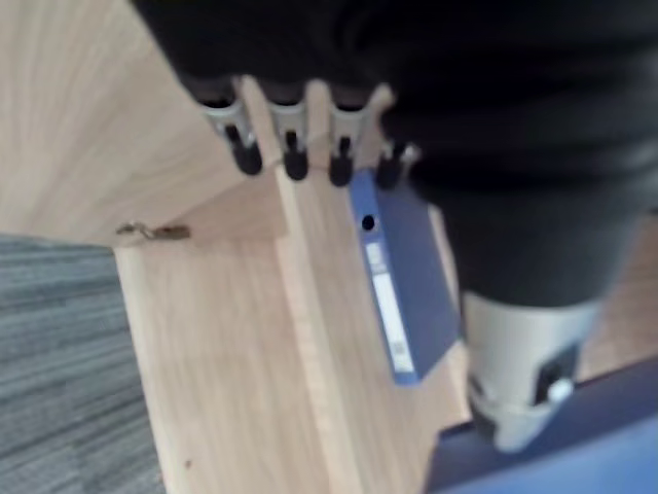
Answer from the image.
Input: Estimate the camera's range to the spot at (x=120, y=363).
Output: 0.582 meters
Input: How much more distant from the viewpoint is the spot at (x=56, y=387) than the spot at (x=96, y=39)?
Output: 0.337 meters
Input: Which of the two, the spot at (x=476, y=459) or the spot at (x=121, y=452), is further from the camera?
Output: the spot at (x=121, y=452)
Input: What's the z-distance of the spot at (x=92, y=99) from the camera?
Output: 0.207 meters
